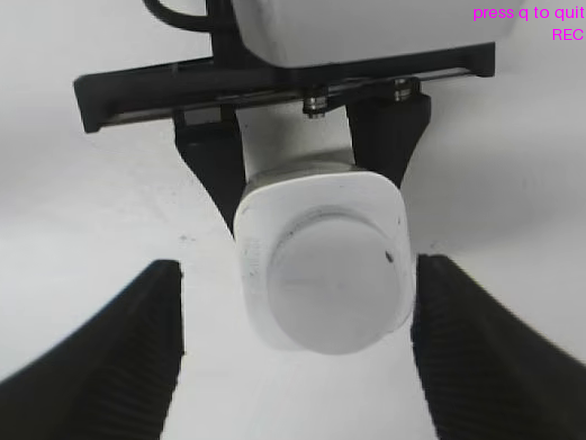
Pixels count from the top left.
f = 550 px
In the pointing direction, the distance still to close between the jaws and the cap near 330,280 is 2.3 cm.
